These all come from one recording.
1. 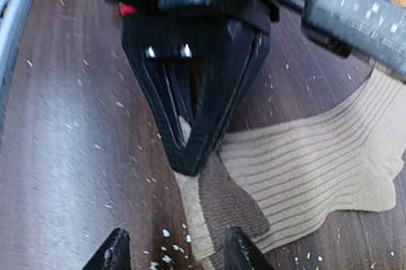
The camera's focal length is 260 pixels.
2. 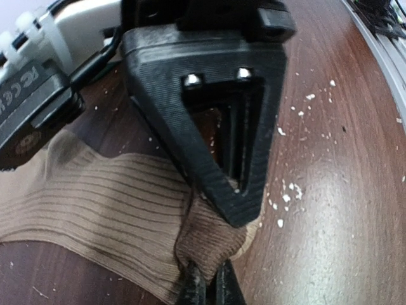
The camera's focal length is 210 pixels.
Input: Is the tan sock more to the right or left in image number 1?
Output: right
